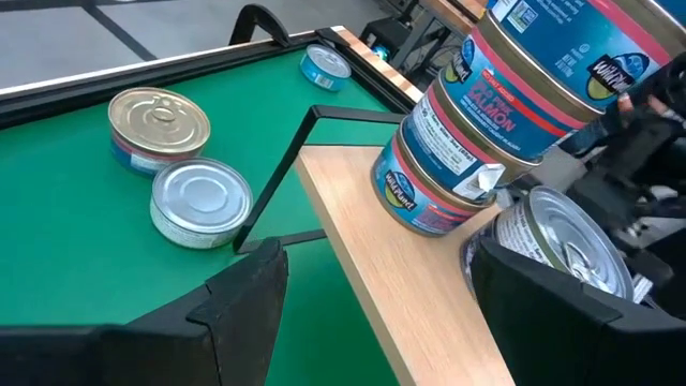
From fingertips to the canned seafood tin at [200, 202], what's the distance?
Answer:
approximately 24.8 centimeters
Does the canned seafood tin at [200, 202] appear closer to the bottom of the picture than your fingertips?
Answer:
no
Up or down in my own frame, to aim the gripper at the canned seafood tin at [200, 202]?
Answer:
down
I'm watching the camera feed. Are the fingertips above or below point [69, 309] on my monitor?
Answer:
above
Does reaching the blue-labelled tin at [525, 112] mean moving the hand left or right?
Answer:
right
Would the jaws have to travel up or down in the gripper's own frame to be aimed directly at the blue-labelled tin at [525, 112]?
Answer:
up
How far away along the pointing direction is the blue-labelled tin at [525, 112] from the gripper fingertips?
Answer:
approximately 8.2 centimeters
